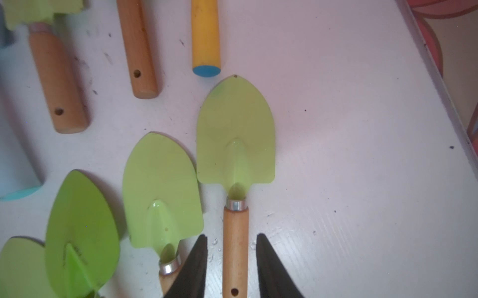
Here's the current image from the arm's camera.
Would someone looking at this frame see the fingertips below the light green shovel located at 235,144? Yes.
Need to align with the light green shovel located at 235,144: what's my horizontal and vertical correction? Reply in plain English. Shift it 0.3 cm right and 2.5 cm up.
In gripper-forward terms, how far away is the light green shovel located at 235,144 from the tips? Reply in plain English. Approximately 7.0 cm.
